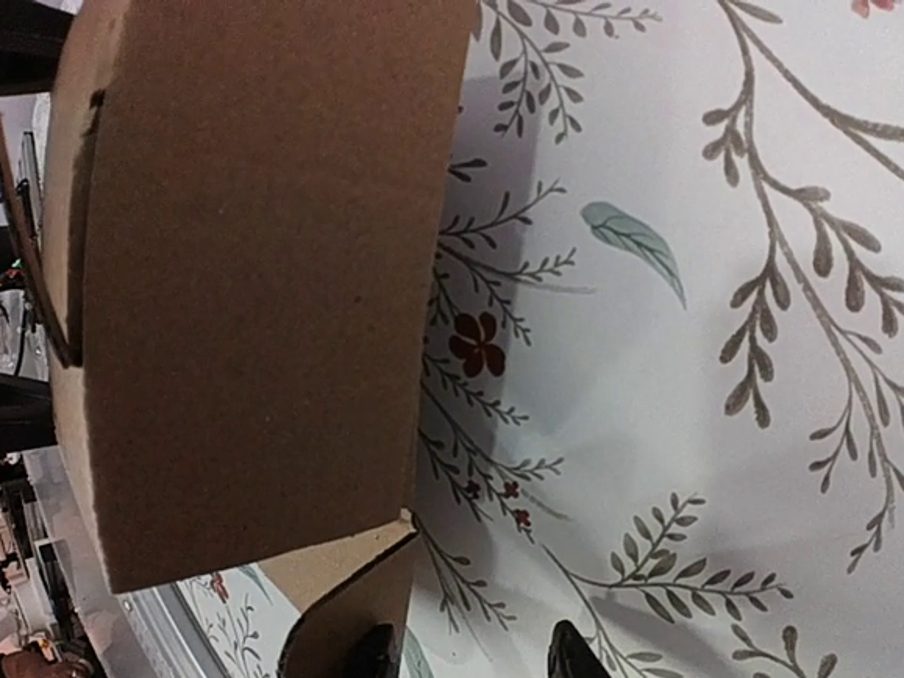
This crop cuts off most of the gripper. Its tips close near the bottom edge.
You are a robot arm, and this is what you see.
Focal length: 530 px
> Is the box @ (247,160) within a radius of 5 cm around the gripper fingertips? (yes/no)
No.
